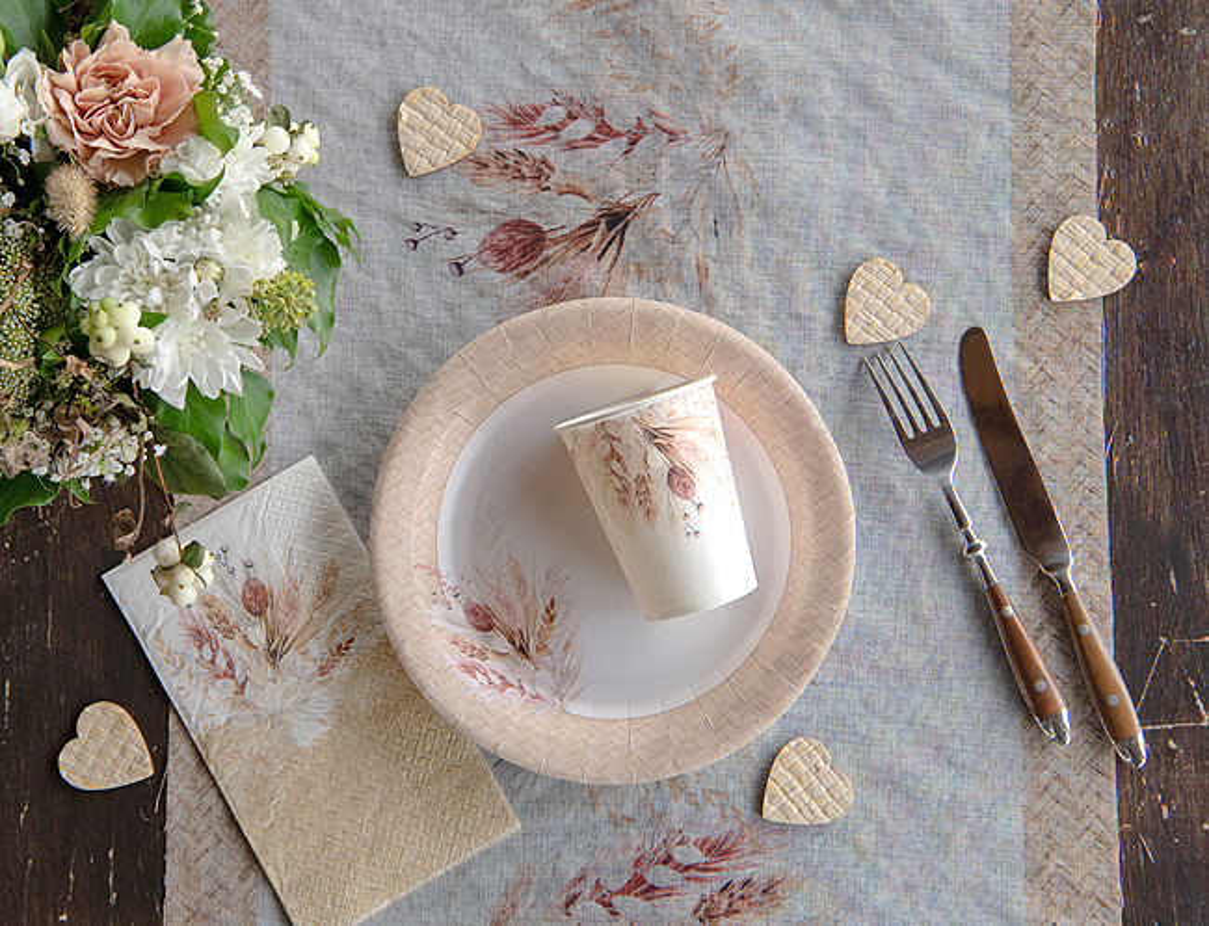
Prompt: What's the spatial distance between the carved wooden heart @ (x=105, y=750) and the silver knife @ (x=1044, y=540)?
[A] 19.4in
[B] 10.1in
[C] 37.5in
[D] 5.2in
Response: A

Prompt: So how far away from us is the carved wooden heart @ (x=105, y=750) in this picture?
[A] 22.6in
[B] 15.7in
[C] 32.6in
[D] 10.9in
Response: A

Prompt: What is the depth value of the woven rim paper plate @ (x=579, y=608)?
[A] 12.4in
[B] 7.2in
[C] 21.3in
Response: C

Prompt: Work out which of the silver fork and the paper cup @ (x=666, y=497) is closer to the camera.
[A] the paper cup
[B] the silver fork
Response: A

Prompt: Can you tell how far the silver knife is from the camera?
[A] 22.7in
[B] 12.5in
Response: A

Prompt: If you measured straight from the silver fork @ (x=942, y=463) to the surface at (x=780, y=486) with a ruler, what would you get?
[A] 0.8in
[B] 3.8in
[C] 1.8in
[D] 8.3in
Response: B

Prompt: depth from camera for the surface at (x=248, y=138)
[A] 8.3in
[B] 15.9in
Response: B

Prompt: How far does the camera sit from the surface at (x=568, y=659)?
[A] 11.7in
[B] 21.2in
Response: B

